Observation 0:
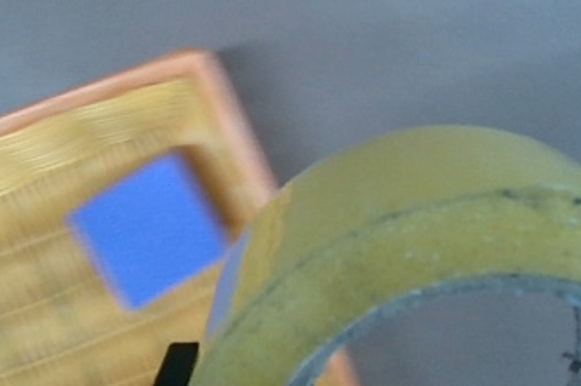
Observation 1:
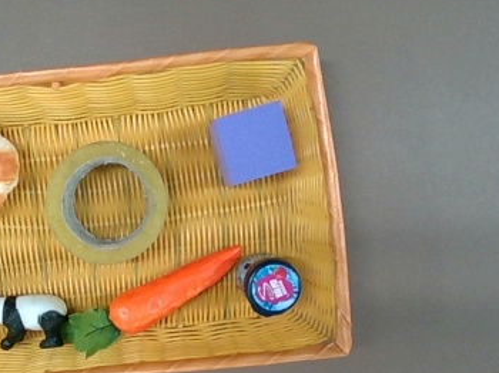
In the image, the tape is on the left.
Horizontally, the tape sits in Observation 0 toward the right.
